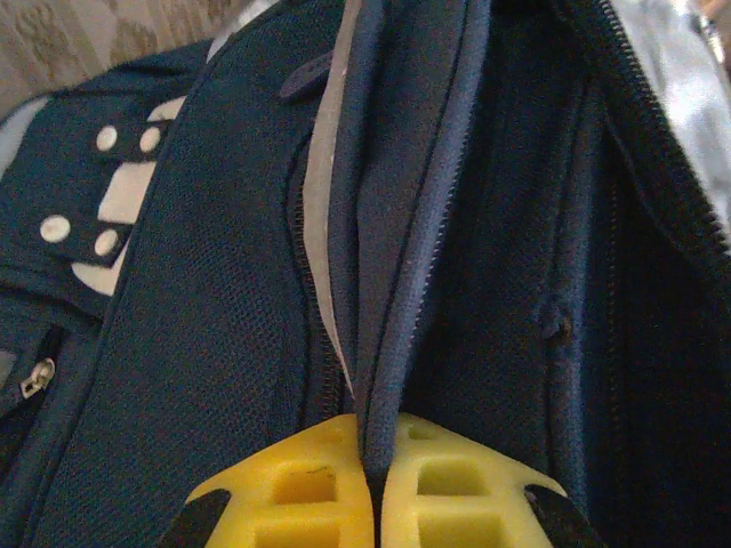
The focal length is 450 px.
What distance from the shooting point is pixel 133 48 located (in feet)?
1.338

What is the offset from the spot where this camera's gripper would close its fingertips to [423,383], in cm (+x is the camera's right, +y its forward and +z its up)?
(1.0, 0.4, 1.0)

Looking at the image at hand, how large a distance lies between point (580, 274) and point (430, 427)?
0.137 ft

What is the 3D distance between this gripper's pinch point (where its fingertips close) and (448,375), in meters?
0.020

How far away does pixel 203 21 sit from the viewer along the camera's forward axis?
0.486 metres

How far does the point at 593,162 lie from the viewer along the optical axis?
0.091 meters

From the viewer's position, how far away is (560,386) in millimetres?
83

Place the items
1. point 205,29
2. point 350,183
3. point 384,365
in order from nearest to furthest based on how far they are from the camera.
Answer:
point 384,365
point 350,183
point 205,29

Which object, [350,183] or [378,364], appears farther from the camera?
[350,183]

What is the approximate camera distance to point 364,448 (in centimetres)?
7.4

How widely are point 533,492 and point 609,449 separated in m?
0.034

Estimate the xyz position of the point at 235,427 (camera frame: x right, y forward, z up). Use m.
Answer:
(-0.037, 0.123, -0.042)

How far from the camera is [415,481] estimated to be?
0.218 feet

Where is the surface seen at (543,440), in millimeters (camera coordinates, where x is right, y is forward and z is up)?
(32, 82, -31)

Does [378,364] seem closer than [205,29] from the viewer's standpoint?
Yes

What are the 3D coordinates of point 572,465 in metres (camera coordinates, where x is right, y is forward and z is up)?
(0.036, 0.079, -0.034)

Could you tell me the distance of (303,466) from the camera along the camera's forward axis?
0.235 feet

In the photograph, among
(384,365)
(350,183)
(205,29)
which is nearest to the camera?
(384,365)

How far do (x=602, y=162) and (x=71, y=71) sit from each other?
1.367 feet

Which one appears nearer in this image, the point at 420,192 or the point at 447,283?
the point at 420,192

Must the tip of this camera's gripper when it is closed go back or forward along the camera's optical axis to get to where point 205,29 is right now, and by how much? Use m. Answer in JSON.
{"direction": "forward", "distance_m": 0.398}

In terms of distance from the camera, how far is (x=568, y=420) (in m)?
0.081

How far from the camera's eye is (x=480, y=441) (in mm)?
89

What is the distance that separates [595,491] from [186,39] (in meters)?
0.539

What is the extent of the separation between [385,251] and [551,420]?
0.144ft
